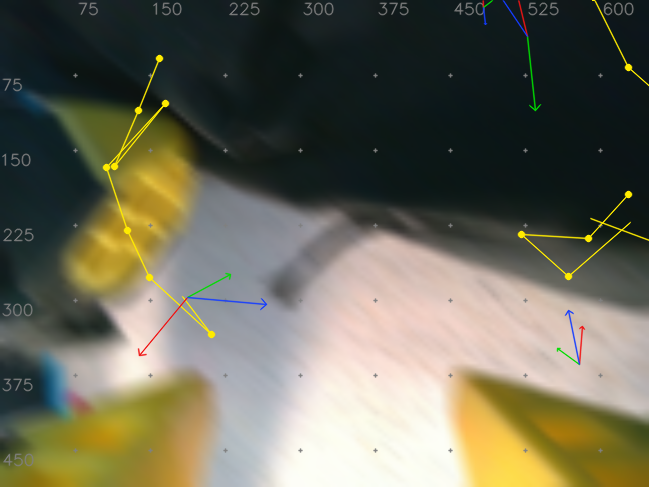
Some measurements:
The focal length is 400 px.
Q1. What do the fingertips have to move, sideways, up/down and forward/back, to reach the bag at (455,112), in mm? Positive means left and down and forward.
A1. [-34, -57, 47]

